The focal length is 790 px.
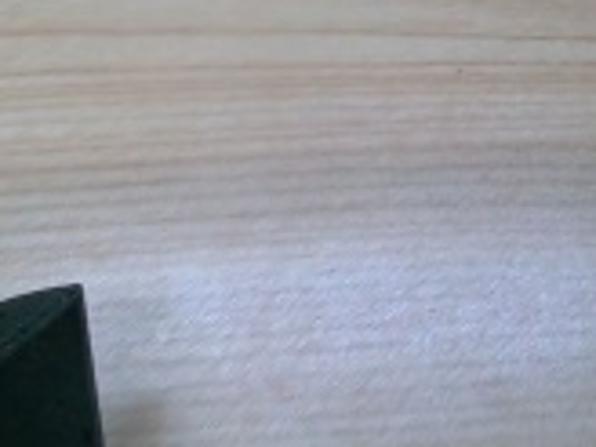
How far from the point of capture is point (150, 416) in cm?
10.4

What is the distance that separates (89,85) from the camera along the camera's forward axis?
0.131 m

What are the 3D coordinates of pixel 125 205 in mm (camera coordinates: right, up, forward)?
(-25, 2, 120)

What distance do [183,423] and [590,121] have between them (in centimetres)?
7.7

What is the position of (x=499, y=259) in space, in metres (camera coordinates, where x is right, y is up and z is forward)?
(0.029, -0.005, 0.112)

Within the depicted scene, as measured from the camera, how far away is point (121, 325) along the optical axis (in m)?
0.111

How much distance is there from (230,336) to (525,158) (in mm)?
52

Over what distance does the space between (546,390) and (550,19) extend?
6.6 cm

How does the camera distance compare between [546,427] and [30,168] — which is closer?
[546,427]

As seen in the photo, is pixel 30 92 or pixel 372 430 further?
pixel 30 92

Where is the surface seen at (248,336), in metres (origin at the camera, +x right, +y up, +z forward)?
(-0.006, -0.016, 0.109)

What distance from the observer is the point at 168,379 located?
10.6cm

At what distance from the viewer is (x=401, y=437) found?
0.330 feet

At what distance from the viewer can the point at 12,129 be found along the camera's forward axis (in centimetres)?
12.8

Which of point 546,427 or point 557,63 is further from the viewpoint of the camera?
point 557,63

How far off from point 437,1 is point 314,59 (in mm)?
25

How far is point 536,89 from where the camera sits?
0.415 feet

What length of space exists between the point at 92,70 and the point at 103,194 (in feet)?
0.077

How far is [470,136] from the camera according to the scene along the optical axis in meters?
0.123

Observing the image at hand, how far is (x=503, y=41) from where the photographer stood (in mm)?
131

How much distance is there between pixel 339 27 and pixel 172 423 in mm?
71
